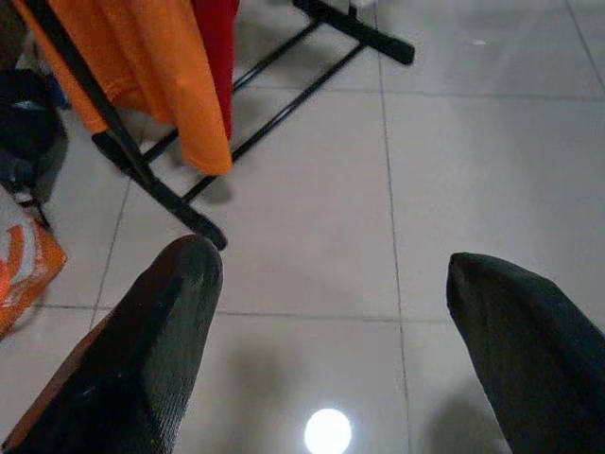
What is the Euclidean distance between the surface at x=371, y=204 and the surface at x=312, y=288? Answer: about 21.2cm
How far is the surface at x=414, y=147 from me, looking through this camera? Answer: about 85.4cm
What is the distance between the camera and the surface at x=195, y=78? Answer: about 46.4cm
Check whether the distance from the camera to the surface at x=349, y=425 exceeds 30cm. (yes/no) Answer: yes
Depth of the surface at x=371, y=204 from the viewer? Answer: about 78.3cm
